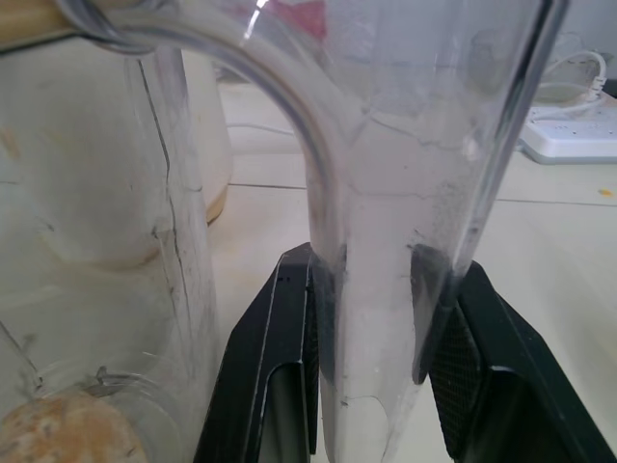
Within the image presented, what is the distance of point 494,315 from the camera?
0.209 feet

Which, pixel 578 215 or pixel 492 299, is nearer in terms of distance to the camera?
pixel 492 299

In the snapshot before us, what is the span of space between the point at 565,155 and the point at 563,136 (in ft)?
0.063

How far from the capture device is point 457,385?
0.212ft

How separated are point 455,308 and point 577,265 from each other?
0.242 meters

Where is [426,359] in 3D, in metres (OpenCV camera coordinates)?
(0.024, 0.025, 0.074)

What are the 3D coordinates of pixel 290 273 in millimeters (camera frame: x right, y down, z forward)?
(-3, 8, 72)

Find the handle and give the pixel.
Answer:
(386, 242)

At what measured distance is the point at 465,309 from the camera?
2.55 inches

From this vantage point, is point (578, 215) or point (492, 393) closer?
point (492, 393)

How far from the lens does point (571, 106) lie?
0.440 metres

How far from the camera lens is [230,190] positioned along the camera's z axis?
29.9 centimetres

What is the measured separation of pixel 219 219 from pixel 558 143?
33.2cm

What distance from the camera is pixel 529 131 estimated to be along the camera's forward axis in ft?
1.228

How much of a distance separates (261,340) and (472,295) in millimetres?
37

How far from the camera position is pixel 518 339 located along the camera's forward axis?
61 millimetres

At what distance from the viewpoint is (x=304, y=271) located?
72mm
